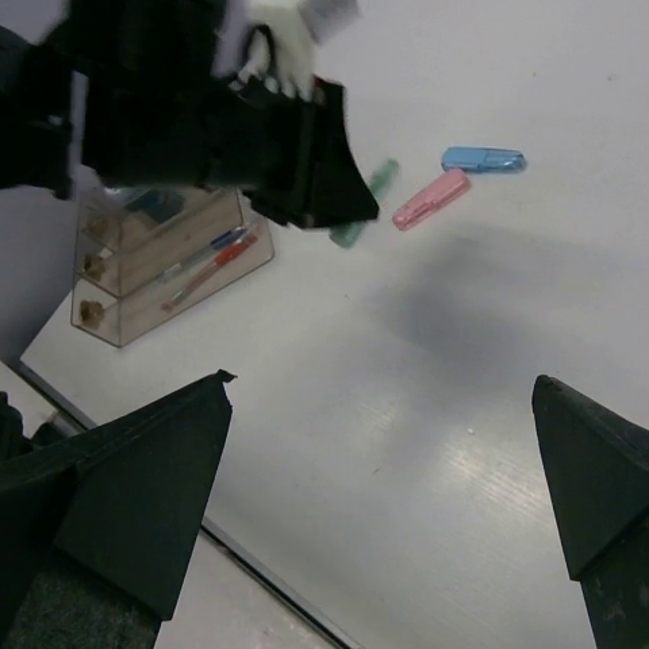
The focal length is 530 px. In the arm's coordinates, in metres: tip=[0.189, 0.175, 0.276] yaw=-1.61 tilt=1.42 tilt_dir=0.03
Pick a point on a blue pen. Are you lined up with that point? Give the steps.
Blue pen: pixel (471, 158)
Going straight down, the gripper lands at: (549, 532)
Gap right in the image ≈ -0.028 m
Gap up in the image ≈ 0.349 m
Image right, in the arm's axes = (cos(yaw), sin(yaw)) = (cos(-1.61), sin(-1.61)) = (-0.039, -0.999)
Image up, in the arm's axes = (-sin(yaw), cos(yaw)) = (0.999, -0.039)
Move = gap right × image right + gap up × image up = -0.028 × (-0.039, -0.999) + 0.349 × (0.999, -0.039) = (0.350, 0.014) m
Goal = tip + move = (0.189, 0.175) + (0.350, 0.014) = (0.539, 0.189) m
Length of the move = √(0.350² + 0.014²) = 0.350 m
Lined up (within 0.02 m)? 0.350 ≥ 0.02, so no
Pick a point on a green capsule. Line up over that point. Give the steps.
Green capsule: pixel (344, 235)
Going straight down, the gripper lands at: (549, 532)
Gap right in the image ≈ -0.113 m
Gap up in the image ≈ 0.212 m
Image right, in the arm's axes = (cos(yaw), sin(yaw)) = (cos(-1.61), sin(-1.61)) = (-0.039, -0.999)
Image up, in the arm's axes = (-sin(yaw), cos(yaw)) = (0.999, -0.039)
Move = gap right × image right + gap up × image up = -0.113 × (-0.039, -0.999) + 0.212 × (0.999, -0.039) = (0.216, 0.105) m
Goal = tip + move = (0.189, 0.175) + (0.216, 0.105) = (0.405, 0.280) m
Length of the move = √(0.216² + 0.105²) = 0.240 m
Lined up to begin with (within 0.02 m)? 0.240 ≥ 0.02, so no
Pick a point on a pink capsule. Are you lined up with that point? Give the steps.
Pink capsule: pixel (452, 183)
Going straight down, the gripper lands at: (549, 532)
Gap right in the image ≈ -0.049 m
Gap up in the image ≈ 0.325 m
Image right, in the arm's axes = (cos(yaw), sin(yaw)) = (cos(-1.61), sin(-1.61)) = (-0.039, -0.999)
Image up, in the arm's axes = (-sin(yaw), cos(yaw)) = (0.999, -0.039)
Move = gap right × image right + gap up × image up = -0.049 × (-0.039, -0.999) + 0.325 × (0.999, -0.039) = (0.327, 0.036) m
Goal = tip + move = (0.189, 0.175) + (0.327, 0.036) = (0.516, 0.211) m
Length of the move = √(0.327² + 0.036²) = 0.329 m
Lined up (within 0.02 m)? 0.329 ≥ 0.02, so no
